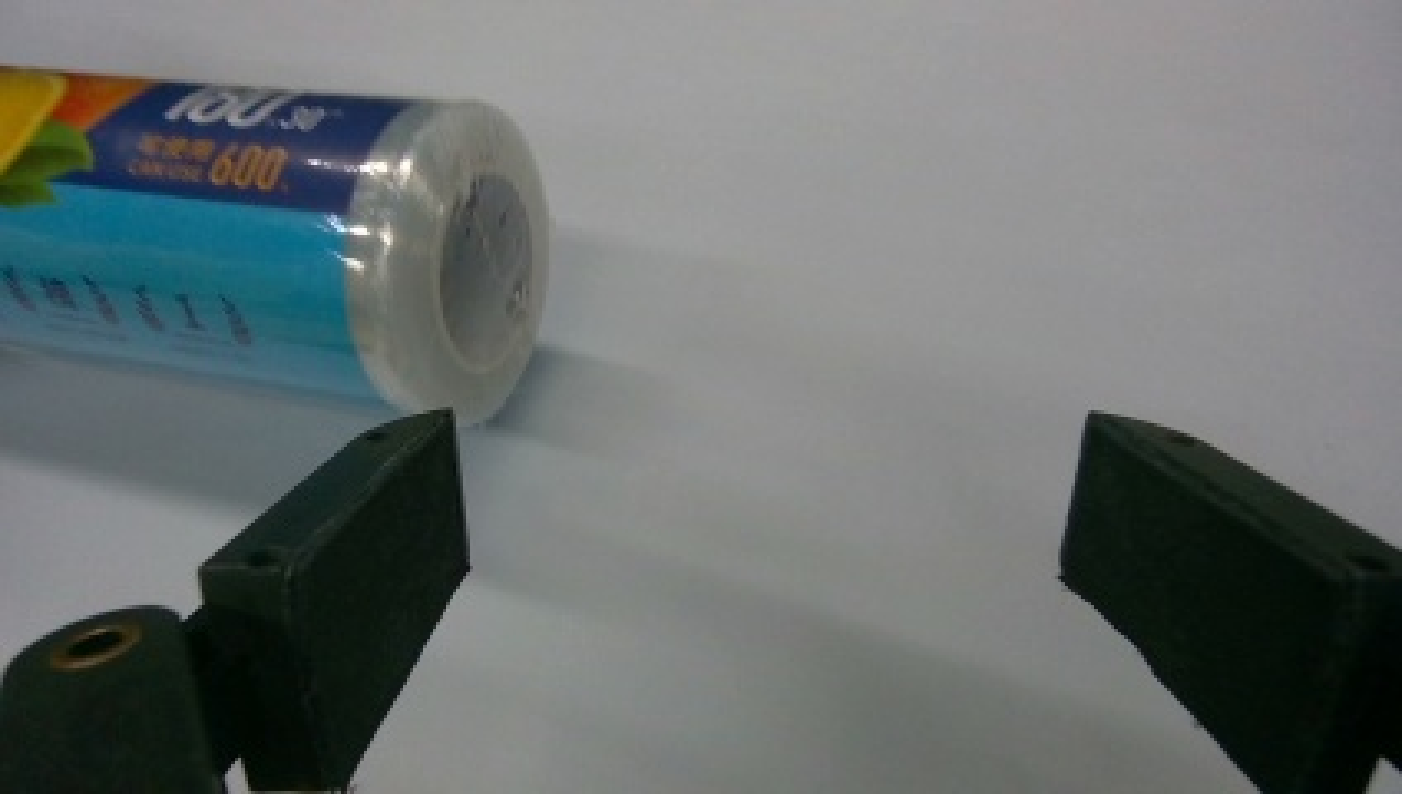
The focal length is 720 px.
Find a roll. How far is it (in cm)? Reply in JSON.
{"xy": [279, 239], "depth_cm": 12.0}
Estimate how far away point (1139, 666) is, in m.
0.13
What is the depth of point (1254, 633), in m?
0.07
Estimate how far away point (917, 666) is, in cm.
13.0
